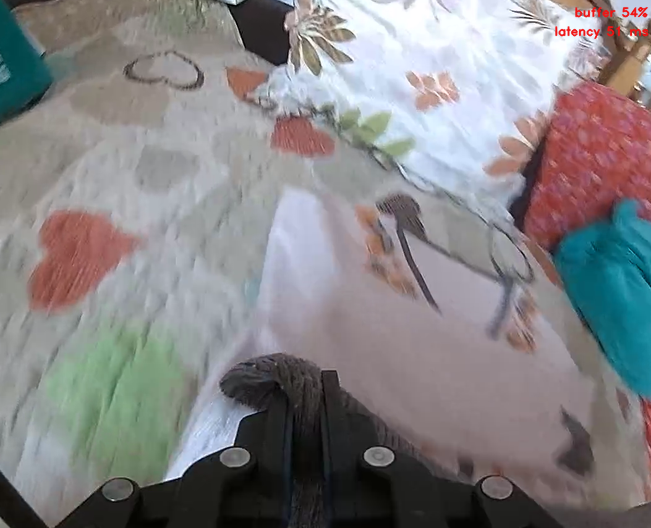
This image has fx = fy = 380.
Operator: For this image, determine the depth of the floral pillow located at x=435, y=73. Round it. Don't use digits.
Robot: Forty-six centimetres
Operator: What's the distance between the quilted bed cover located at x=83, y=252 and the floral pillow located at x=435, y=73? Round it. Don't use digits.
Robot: Forty-seven centimetres
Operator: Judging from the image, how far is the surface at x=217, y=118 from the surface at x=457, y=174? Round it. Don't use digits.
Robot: Thirty-three centimetres
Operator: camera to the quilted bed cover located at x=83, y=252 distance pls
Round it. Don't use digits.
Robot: Twenty-two centimetres
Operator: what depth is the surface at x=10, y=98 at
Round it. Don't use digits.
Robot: Twenty-three centimetres
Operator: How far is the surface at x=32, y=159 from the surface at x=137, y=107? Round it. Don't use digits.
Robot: Thirteen centimetres
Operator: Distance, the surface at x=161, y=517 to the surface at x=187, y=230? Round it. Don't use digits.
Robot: Twenty-four centimetres
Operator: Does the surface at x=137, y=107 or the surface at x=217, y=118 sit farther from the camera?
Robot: The surface at x=217, y=118
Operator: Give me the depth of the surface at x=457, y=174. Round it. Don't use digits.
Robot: Fifty-one centimetres
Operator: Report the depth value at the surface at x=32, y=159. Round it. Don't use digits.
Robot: Twenty-three centimetres
